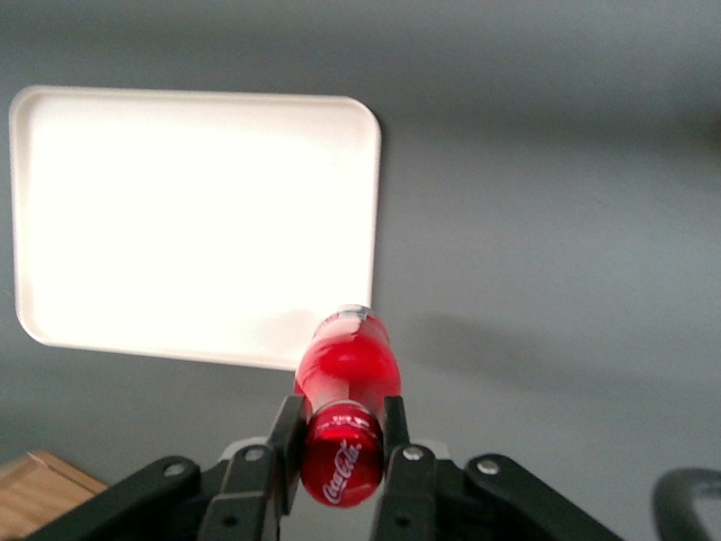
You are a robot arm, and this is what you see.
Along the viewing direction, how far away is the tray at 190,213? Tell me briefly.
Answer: The camera is 441 millimeters from the tray at 190,213.
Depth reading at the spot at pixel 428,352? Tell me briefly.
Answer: Around 436 millimeters.
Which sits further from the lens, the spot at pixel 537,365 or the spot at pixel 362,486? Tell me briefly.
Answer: The spot at pixel 537,365, I'd say.
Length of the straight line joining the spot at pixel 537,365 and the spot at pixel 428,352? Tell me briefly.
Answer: approx 108 millimeters
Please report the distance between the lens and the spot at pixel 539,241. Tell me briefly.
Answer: The spot at pixel 539,241 sits about 414 millimeters away.
